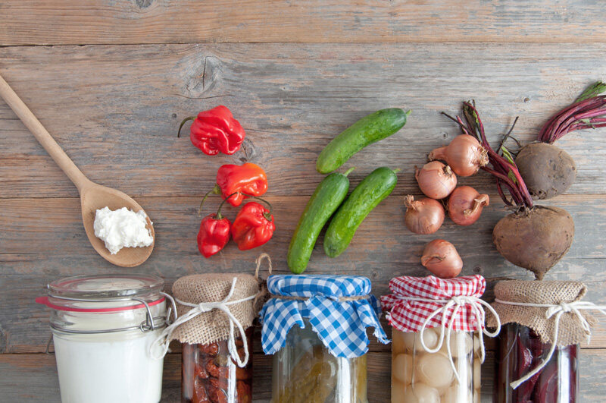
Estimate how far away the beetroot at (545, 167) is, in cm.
76.0
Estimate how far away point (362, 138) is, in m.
0.762
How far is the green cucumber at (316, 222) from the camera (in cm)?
75.8
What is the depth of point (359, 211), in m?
0.760
